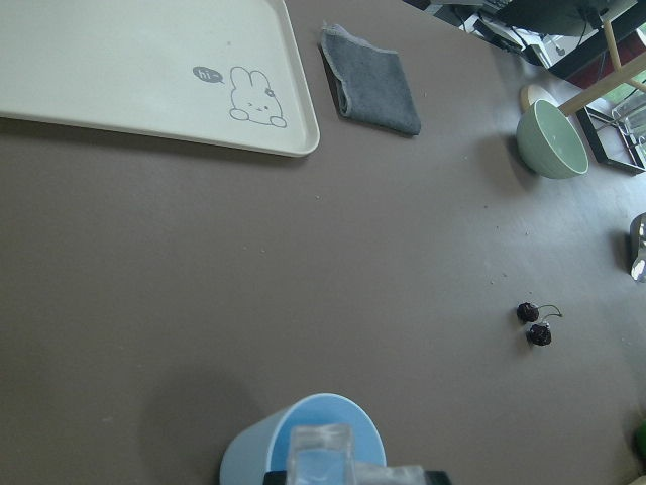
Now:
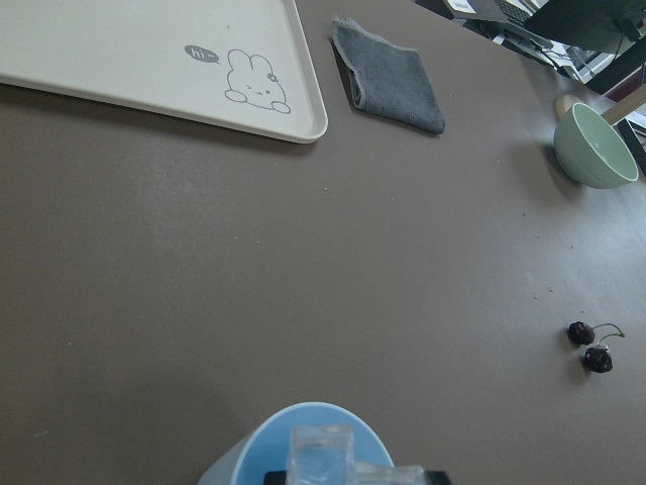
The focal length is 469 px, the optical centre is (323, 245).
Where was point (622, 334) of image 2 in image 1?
[560, 315]
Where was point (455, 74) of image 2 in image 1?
[431, 71]
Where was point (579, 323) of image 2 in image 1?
[527, 304]
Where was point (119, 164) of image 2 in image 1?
[147, 189]
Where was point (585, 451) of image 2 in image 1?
[525, 410]
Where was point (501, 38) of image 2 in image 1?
[474, 19]
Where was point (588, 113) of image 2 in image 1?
[549, 109]
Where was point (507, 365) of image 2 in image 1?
[465, 343]
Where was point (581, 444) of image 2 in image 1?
[522, 405]
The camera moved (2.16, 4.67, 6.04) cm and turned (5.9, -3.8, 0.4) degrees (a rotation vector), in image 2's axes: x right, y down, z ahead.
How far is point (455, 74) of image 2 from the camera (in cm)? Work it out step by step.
Match in image 1: (431, 71)
Lens distortion: small
Corrected for the turn = (431, 71) rotated by (-5.9, 3.8, -0.4) degrees = (459, 121)
Shift in y = 121 - 74 = 47 px
Pixels from centre = 121 - 245 = -124 px
Depth = (focal length × move down - pixels from centre × move ahead) / shift = (469 × 4.67 - (-124) × 6.04) / 47 = (2190.23 - (-748.96)) / 47 = 2939.19 / 47 = 62.5 cm
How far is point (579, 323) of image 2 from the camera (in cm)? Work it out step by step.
Match in image 1: (527, 304)
Lens distortion: small
Corrected for the turn = (527, 304) rotated by (-5.9, 3.8, -0.4) degrees = (570, 355)
Shift in y = 355 - 323 = 32 px
Pixels from centre = 355 - 245 = 110 px
Depth = (focal length × move down - pixels from centre × move ahead) / shift = (469 × 4.67 - 110 × 6.04) / 32 = (2190.23 - 664.4) / 32 = 1525.83 / 32 = 47.7 cm
